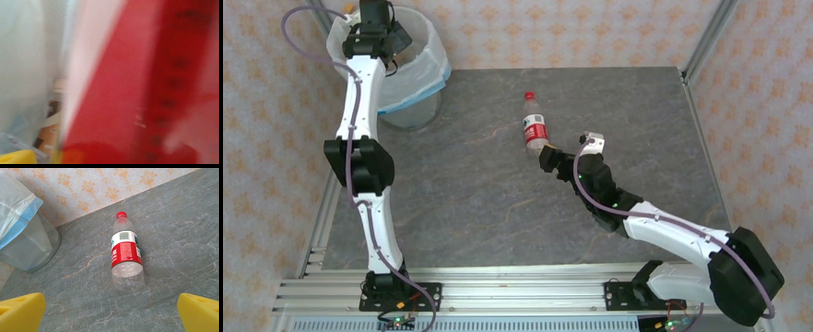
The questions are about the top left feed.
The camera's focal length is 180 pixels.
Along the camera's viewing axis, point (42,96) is 20.6 cm out.
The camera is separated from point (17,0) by 13.4 cm.
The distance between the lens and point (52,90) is 22.0 cm.
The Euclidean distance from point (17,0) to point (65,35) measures 5.5 cm.
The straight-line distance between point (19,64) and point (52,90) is 6.3 cm.
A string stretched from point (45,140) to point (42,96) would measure 5.0 cm.
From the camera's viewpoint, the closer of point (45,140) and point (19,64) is point (19,64).
